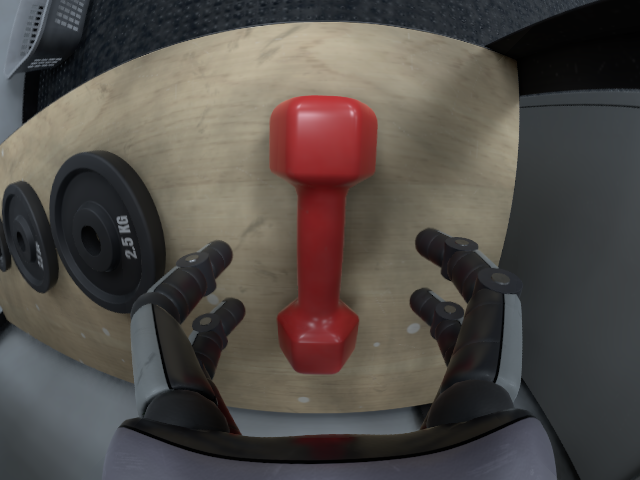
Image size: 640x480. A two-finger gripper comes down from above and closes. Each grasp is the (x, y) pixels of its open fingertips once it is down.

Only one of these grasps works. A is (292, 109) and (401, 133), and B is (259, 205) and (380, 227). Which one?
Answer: B

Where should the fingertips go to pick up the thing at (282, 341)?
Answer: [[284, 238], [356, 240]]

